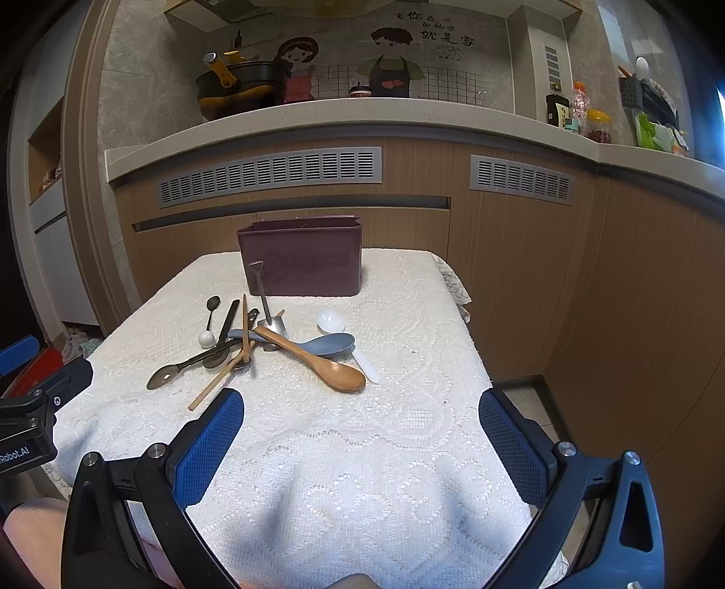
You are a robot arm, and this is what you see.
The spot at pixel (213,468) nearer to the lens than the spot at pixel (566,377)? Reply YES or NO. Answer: YES
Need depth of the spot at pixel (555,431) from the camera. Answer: approx. 0.67m
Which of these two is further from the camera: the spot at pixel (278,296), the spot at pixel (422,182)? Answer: the spot at pixel (422,182)
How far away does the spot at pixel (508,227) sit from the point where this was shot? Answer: approx. 0.56m
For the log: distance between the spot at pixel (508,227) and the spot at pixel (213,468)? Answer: approx. 0.67m
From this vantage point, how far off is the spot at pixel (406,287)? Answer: approx. 0.44m
